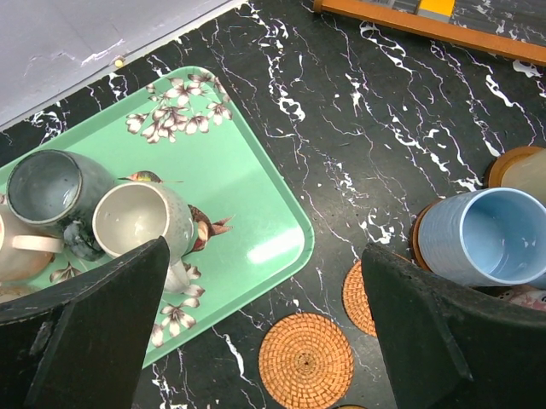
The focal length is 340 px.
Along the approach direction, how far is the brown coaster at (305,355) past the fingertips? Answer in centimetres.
3.3 centimeters.
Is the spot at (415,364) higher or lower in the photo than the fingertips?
Lower.
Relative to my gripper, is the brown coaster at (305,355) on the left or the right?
Right.
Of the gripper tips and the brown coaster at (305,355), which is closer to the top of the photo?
The gripper tips.
